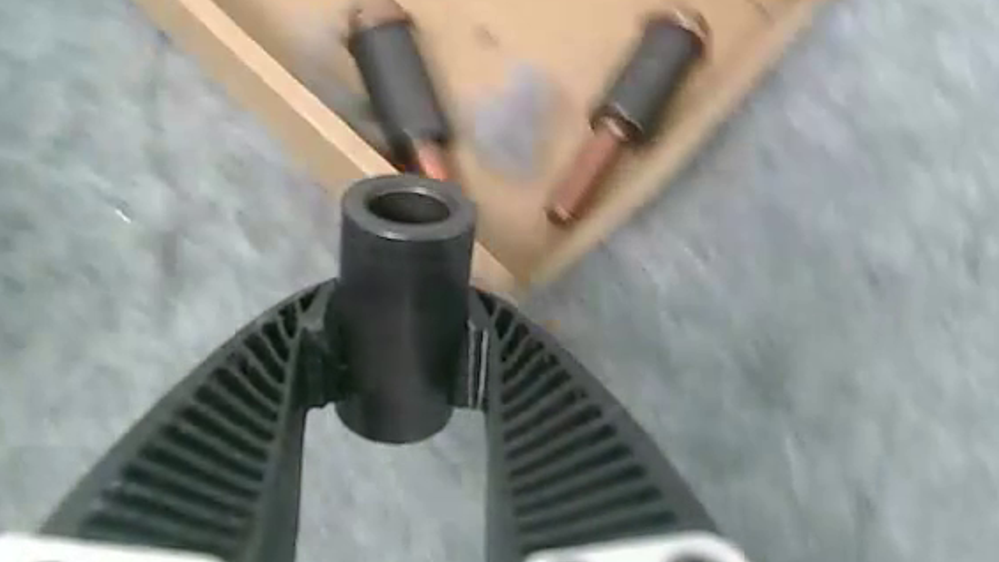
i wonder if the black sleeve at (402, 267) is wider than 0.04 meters nope
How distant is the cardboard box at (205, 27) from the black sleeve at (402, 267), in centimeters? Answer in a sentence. The real-world distance between the black sleeve at (402, 267) and the cardboard box at (205, 27) is approximately 10.9 centimeters.
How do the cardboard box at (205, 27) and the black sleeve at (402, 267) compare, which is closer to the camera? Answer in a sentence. Between the cardboard box at (205, 27) and the black sleeve at (402, 267), the lens is nearest to the black sleeve.
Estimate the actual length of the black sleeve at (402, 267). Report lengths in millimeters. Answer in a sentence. From one end to the other, the black sleeve at (402, 267) is roughly 40 millimeters.
